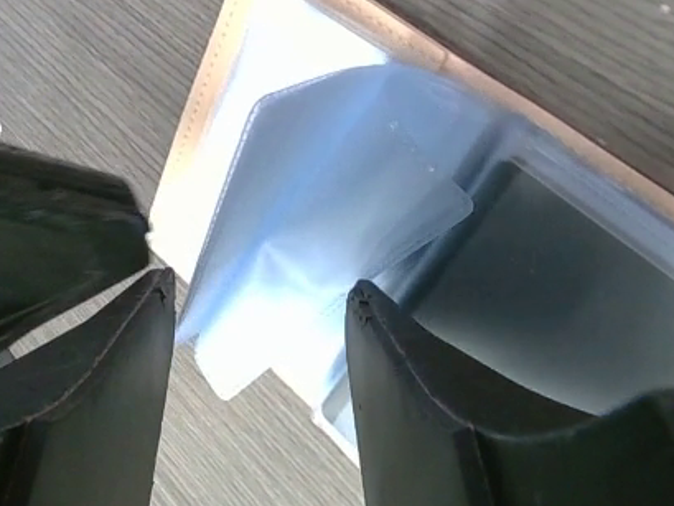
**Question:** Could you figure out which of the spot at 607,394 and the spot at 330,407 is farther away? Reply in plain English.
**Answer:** My answer is the spot at 330,407.

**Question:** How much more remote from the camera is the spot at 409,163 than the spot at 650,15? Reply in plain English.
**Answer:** Around 2.1 centimeters deeper.

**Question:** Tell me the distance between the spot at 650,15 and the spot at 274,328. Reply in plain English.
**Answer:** It comes to 10.4 centimeters.

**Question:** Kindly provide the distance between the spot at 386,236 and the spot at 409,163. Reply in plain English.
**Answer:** Straight line: 1.7 centimeters.

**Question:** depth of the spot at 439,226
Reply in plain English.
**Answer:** 14.2 centimeters, roughly.

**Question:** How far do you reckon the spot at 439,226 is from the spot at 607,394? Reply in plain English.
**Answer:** Around 4.8 centimeters.

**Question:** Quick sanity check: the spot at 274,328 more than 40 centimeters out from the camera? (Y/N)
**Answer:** N

